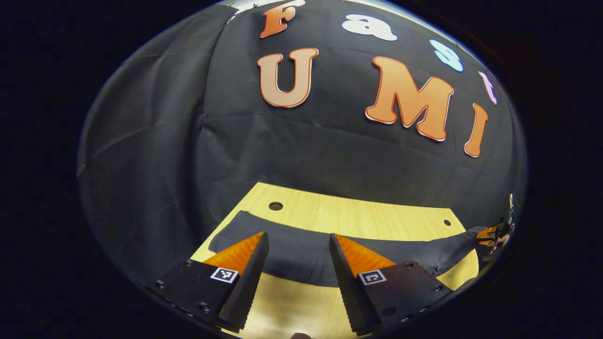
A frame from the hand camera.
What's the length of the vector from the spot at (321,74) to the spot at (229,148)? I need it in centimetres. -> Just about 56.3 cm.
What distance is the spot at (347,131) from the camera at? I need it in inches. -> Looks like 21.0 in.
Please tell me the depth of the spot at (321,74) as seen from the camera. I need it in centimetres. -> 43.2 cm or so.
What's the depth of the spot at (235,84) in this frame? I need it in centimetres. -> 51.4 cm.
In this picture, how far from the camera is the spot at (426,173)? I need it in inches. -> I'd say 19.3 in.
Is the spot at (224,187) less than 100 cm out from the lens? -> Yes
